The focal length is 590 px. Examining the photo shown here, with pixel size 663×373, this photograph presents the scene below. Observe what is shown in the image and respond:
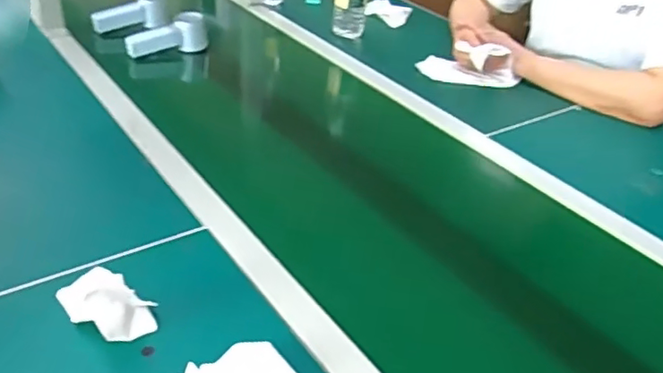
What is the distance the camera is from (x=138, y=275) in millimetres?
603

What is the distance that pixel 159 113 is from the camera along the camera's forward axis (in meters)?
1.181

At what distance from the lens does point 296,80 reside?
144.5cm

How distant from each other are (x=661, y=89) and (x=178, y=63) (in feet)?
2.770

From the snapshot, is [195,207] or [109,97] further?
[109,97]

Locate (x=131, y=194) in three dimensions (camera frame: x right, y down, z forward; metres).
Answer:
(-0.256, 0.011, 0.741)

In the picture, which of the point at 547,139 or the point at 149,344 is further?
the point at 547,139

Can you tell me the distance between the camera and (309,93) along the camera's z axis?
140.9cm

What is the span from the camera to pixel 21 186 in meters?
0.737

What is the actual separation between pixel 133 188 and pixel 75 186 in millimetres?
75

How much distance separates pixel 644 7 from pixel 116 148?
36.24 inches

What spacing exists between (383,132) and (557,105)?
0.385m

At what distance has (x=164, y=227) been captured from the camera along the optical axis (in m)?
0.685

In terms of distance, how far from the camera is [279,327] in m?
0.559

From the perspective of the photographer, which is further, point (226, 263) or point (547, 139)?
point (547, 139)

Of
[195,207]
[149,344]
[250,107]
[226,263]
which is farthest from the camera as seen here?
[250,107]

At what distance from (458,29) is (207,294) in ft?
2.613

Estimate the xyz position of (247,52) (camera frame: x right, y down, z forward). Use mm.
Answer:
(-207, -324, 1452)

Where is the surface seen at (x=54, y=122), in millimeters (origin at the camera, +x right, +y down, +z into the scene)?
(-418, -96, 878)

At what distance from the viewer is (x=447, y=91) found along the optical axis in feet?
3.685

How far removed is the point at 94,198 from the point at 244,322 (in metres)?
0.296

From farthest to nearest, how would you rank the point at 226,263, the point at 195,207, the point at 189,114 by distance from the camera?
the point at 189,114 → the point at 195,207 → the point at 226,263

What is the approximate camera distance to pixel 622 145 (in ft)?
3.227
